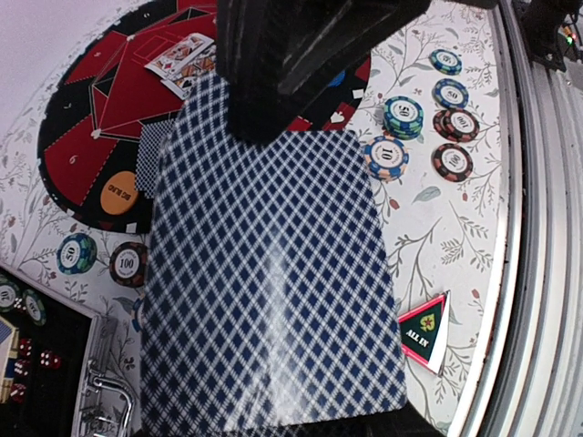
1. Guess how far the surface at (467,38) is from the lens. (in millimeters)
334mm
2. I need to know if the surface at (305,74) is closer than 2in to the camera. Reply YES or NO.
NO
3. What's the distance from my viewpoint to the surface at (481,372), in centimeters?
20.2cm
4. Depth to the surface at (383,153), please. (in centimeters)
25.6cm
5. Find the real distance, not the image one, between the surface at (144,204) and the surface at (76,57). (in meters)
0.383m
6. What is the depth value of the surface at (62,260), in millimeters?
239mm
